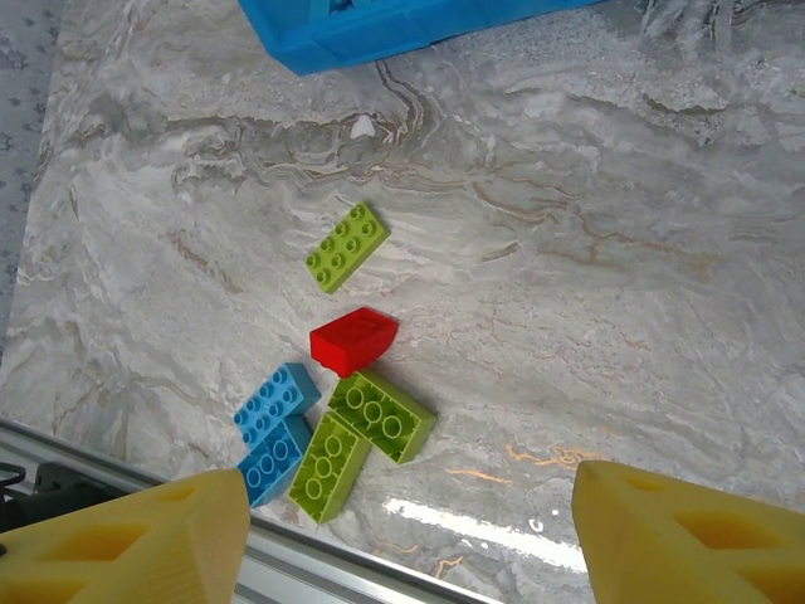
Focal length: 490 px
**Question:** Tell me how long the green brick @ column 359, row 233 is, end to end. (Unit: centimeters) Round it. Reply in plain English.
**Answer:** Maybe 6 cm.

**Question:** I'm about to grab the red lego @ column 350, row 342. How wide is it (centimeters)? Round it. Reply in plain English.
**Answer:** Best guess: 3 cm.

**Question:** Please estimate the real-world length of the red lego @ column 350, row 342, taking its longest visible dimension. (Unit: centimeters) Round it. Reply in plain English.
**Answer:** around 6 cm

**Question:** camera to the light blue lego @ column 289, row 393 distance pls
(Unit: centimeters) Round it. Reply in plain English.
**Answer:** Estimated at 33 cm.

